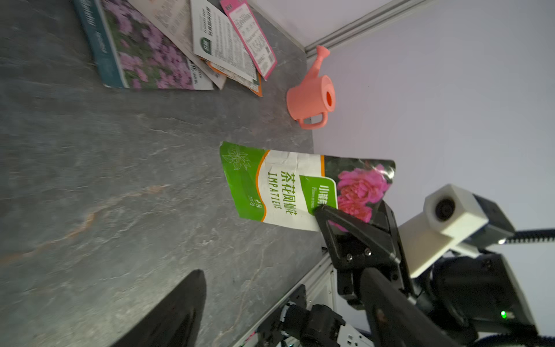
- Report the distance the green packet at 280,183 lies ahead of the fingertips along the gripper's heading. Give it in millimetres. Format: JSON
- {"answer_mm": 107}
